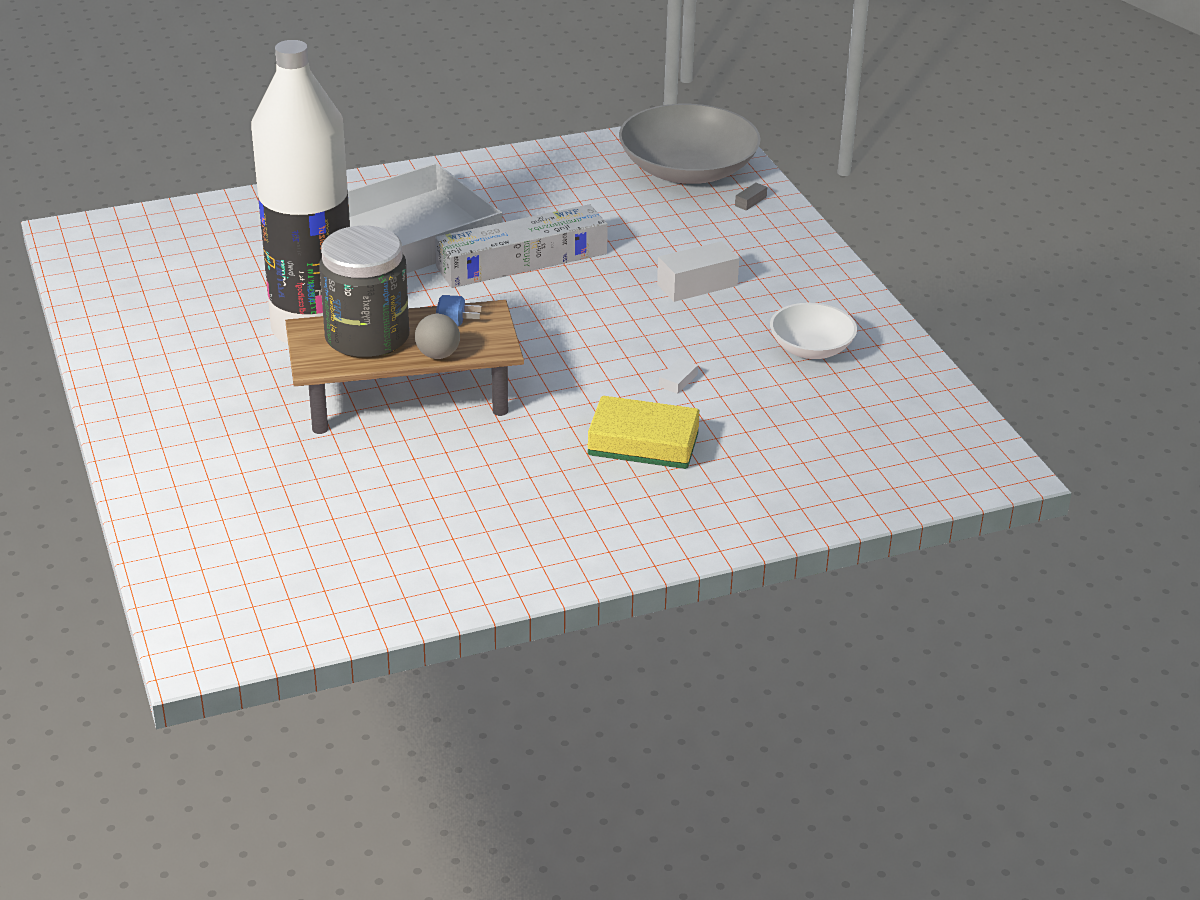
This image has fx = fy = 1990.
the box at (521,245) observed depth: 2.1 meters.
depth at the jar at (364,291): 1.8 meters.
more distant: the bowl at (689,142) or the sponge at (643,432): The bowl.
distance camera to the spot at pixel (489,270): 2.1 meters.
the sponge at (643,432) to the jar at (364,291) dist: 0.3 meters.
